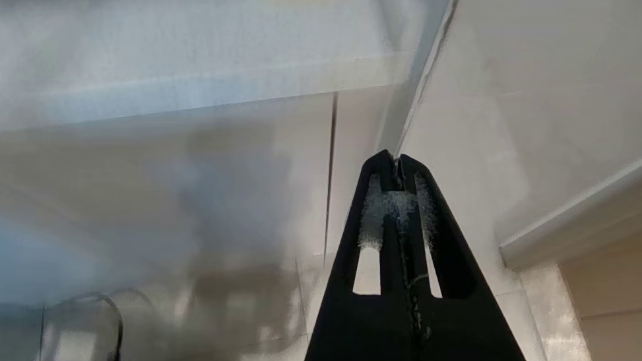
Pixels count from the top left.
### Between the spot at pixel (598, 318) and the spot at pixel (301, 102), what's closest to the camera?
the spot at pixel (301, 102)

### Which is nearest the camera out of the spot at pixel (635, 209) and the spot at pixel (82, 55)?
the spot at pixel (82, 55)

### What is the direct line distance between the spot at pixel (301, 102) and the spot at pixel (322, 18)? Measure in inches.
2.6 inches

